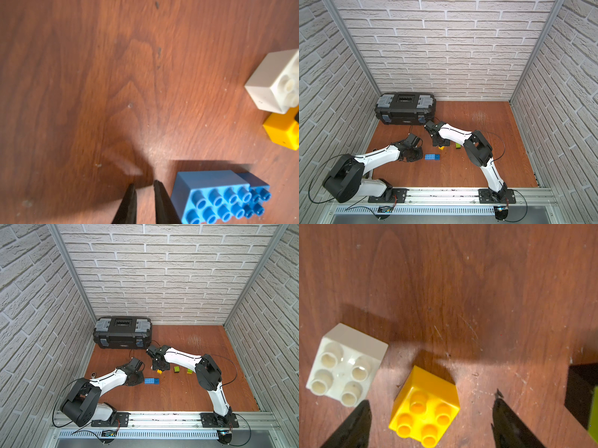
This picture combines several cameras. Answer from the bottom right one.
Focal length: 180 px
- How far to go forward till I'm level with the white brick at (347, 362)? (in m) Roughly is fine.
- Approximately 0.01 m.
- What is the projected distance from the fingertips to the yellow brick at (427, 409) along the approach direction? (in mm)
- Approximately 6 mm.
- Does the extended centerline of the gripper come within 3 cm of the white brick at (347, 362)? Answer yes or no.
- No.
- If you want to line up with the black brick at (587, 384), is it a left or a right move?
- Right.
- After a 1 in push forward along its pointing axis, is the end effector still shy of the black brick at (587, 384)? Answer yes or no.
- No.
